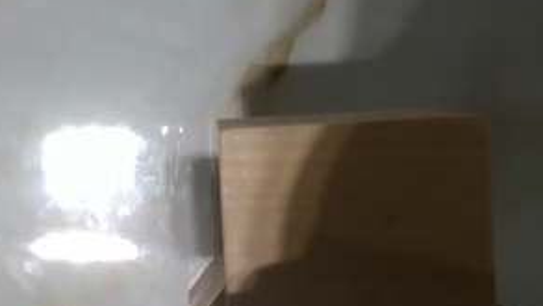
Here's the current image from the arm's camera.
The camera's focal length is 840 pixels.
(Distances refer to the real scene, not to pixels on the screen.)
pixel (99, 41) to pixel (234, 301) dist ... 13.9 cm
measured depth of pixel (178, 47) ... 29.9 cm
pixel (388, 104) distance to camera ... 30.7 cm
